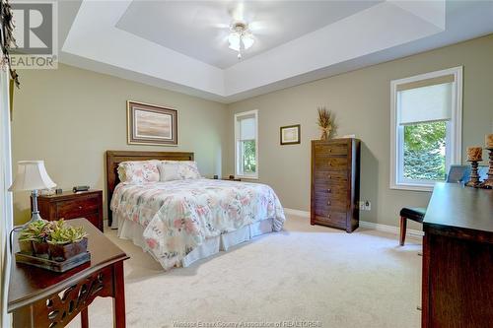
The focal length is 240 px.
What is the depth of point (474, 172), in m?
1.853
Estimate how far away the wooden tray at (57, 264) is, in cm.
89.9
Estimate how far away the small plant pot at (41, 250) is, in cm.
91.9
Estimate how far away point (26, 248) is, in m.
0.952
